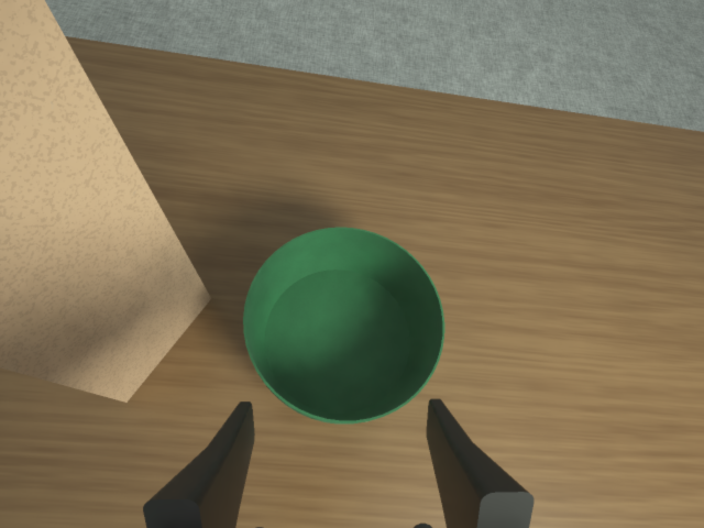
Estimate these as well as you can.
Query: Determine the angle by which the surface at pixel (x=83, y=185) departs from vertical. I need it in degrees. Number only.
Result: 0
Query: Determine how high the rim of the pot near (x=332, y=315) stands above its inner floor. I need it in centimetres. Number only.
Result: 4.6
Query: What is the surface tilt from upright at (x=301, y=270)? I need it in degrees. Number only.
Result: 17
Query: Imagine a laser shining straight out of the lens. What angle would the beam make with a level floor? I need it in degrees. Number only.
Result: 64
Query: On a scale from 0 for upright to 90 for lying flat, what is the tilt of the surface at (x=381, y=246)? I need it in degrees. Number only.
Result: 2
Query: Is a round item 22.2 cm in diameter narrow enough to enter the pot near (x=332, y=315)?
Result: No
